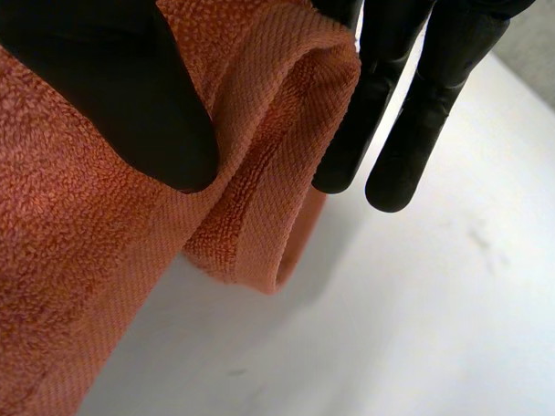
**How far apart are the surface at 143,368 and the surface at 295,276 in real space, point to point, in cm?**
7.6 centimetres.

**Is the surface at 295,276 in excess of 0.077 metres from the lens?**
Yes.

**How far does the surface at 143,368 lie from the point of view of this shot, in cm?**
12.7 centimetres.

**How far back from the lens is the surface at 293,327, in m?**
0.159 metres.

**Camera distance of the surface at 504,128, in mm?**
383 millimetres.

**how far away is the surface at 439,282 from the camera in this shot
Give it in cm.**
21.3 centimetres.

